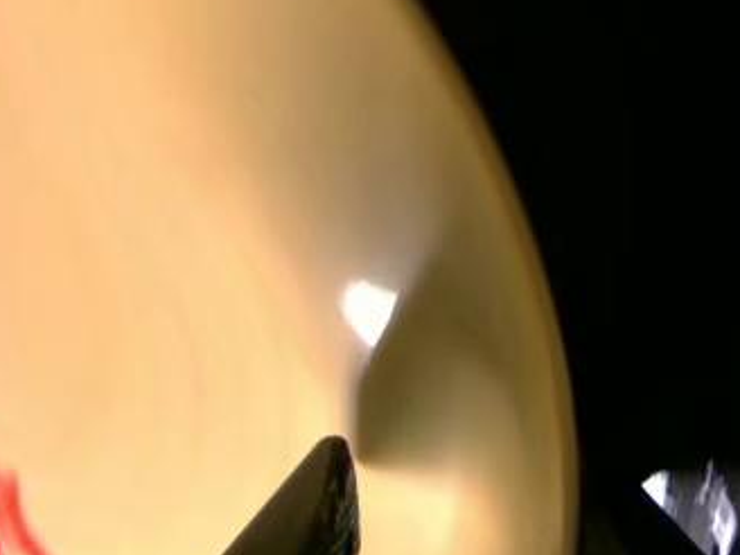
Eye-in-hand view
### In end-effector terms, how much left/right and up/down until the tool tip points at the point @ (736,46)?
To line the gripper up with the point @ (736,46), it should move 1.3 inches right and 2.2 inches up.

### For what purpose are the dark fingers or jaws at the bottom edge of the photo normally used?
Gripping and holding objects

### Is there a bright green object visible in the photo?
No, there is not.

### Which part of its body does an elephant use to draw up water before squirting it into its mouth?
An elephant uses its trunk to draw up water.

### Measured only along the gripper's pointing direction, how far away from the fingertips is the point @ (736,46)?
Along where the gripper points, the separation between its tips and the point @ (736,46) is 0.2 inches.

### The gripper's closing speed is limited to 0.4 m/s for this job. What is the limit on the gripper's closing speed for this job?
0.4 m/s

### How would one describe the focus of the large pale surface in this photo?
The large pale surface is blurry and lacks fine detail.

